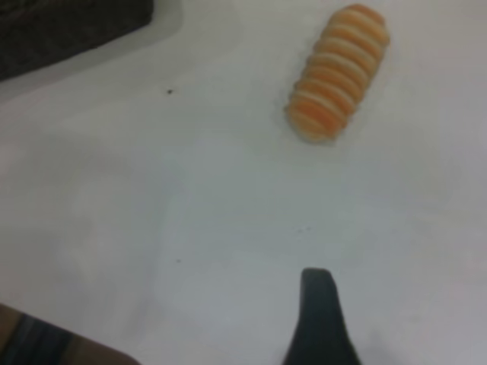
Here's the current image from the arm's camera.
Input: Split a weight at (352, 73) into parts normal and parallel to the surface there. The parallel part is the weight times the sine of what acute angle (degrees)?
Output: approx. 23 deg
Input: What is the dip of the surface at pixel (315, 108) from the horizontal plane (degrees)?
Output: approx. 14 deg
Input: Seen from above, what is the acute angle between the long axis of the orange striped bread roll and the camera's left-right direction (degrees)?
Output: approx. 63 deg
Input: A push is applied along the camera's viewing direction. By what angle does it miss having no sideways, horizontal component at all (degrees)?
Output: approx. 20 deg
